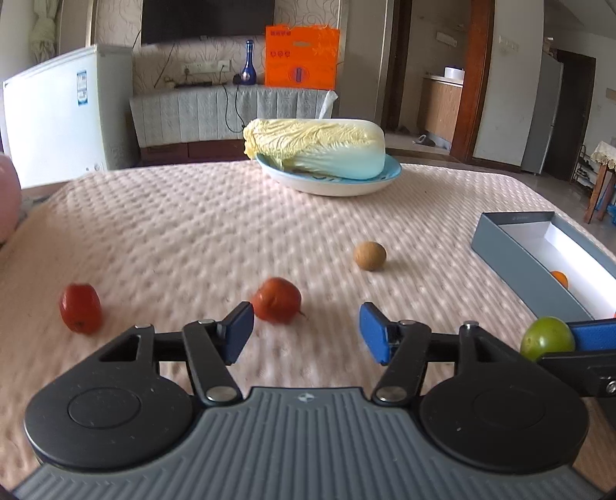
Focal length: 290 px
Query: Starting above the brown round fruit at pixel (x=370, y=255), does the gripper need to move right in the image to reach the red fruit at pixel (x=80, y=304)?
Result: no
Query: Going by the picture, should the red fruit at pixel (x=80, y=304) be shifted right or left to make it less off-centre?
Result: right
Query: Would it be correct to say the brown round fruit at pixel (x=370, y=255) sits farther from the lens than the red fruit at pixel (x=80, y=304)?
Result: yes
